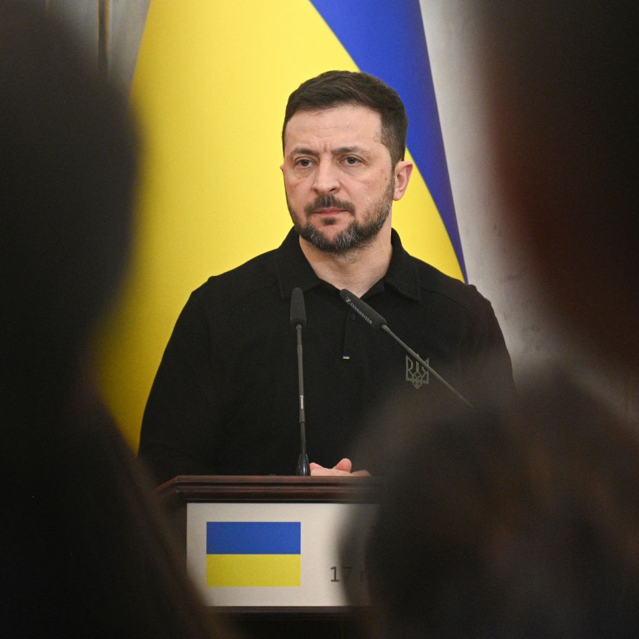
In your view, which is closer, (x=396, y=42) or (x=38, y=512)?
(x=38, y=512)

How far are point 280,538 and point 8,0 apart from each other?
2.55m

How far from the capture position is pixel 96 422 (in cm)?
60

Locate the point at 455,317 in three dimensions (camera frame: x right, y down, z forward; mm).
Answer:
(386, -6, 5387)

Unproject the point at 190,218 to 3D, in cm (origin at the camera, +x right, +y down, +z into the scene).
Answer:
(-36, -29, 532)

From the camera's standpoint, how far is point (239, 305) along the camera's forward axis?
5336mm

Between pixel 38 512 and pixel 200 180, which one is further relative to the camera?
pixel 200 180

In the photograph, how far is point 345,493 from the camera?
10.2 ft

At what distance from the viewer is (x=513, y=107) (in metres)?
5.64

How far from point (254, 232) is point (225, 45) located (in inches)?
21.6

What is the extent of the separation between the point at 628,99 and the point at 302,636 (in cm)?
277

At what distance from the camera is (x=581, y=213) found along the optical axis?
5512 millimetres

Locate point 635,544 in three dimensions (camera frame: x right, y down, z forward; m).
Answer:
(0.21, 0.15, 1.27)

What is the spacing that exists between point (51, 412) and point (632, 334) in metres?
4.98

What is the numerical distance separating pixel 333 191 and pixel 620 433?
392 centimetres

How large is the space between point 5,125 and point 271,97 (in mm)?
4936

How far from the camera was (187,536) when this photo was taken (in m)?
3.10

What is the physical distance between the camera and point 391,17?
566 centimetres

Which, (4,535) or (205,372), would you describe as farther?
(205,372)

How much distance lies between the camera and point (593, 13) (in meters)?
5.71

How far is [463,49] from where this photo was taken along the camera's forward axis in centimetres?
572
